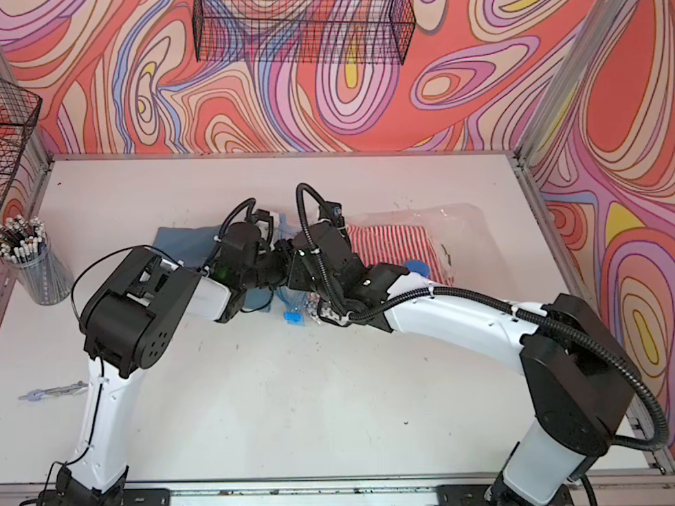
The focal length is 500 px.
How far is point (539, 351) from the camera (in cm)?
46.4
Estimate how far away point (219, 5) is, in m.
0.98
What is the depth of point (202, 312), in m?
0.72
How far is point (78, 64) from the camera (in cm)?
106.9
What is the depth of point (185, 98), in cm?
114.7
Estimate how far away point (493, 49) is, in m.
1.04
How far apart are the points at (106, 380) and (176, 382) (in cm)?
32.2
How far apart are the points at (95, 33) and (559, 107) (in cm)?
101.6
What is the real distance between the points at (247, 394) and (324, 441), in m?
0.15
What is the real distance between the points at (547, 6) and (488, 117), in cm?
27.5
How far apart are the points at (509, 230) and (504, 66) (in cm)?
35.5
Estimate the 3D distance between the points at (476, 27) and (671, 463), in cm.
85.0
